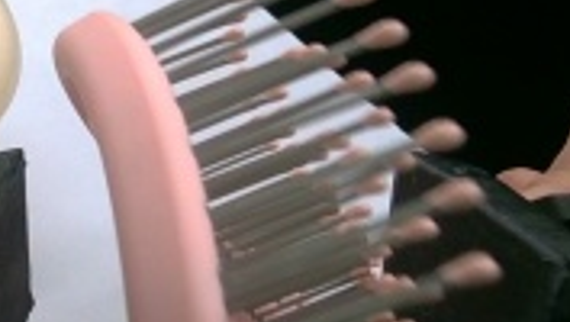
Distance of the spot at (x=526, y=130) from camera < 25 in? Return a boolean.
false
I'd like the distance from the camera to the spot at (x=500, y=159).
around 1150 mm
